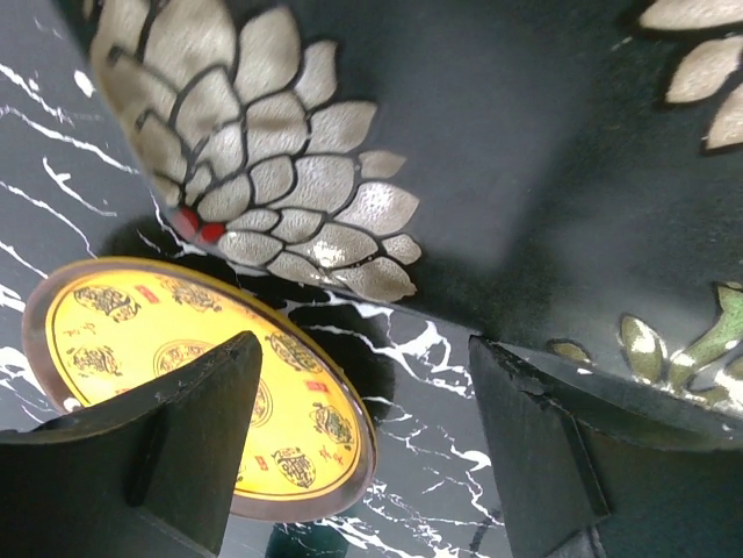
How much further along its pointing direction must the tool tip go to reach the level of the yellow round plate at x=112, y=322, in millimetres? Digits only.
23
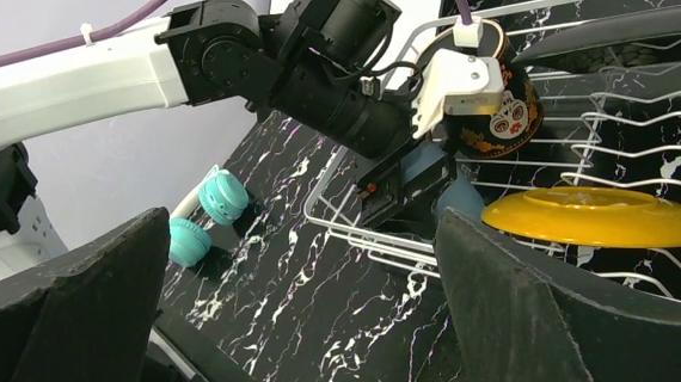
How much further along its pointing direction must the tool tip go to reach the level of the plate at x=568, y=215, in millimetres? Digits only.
90
